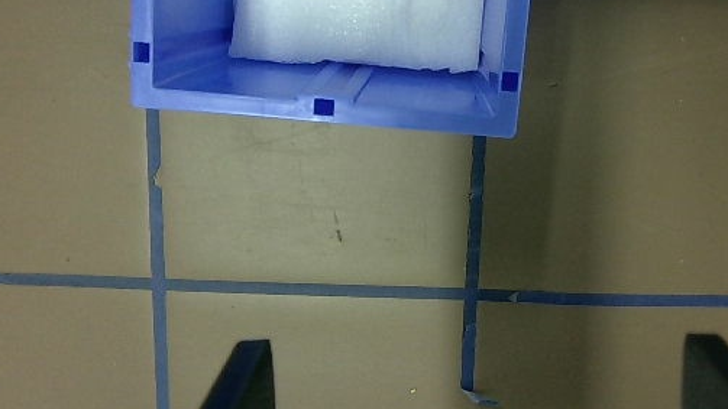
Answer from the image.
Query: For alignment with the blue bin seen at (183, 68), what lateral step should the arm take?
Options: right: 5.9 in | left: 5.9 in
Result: left: 5.9 in
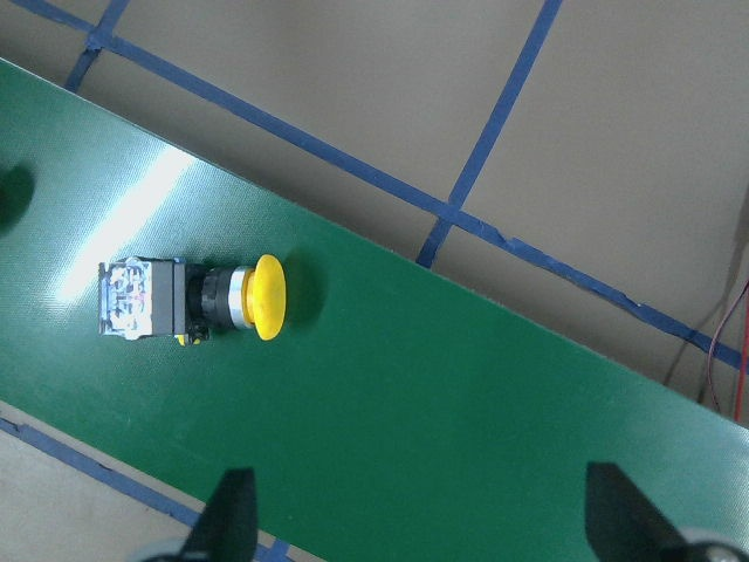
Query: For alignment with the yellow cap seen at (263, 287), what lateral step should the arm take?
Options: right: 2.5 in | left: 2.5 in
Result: left: 2.5 in
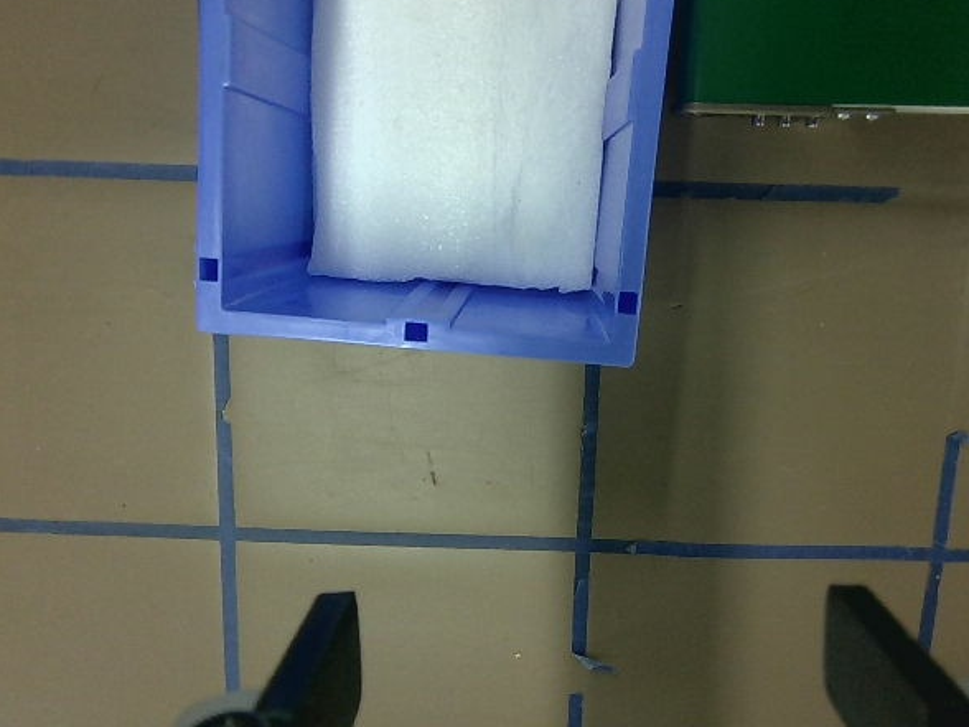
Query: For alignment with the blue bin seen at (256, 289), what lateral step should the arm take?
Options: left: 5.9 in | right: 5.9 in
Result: left: 5.9 in
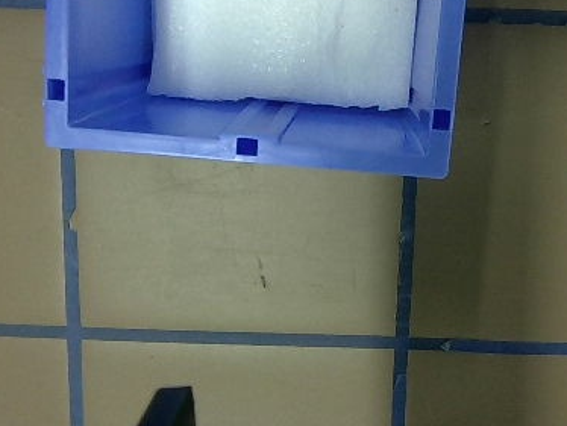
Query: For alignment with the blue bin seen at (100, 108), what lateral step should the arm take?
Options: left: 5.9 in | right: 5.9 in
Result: left: 5.9 in
